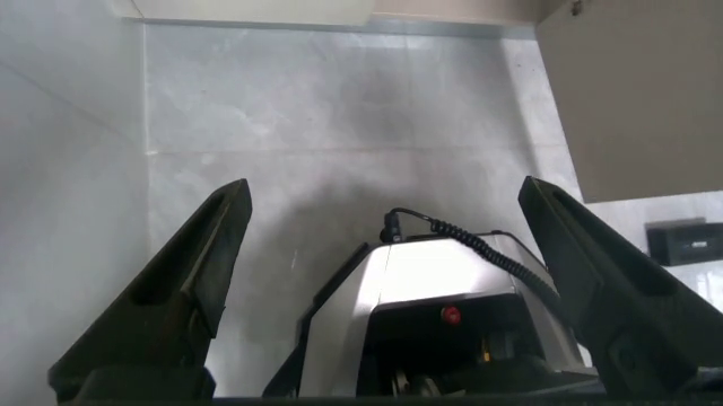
Q1. Along the viewing direction, how far away is the point at column 471, row 314? Reply in plain English.
A1. The point at column 471, row 314 sits about 570 millimeters away.

Q2. Need to know if the point at column 92, row 80 is further from the camera than the point at column 158, row 213.
A2. no

Q3. How long would a straight line from the point at column 288, row 52 to the point at column 471, row 314 be? Reply in plain English.
A3. About 632 millimeters.

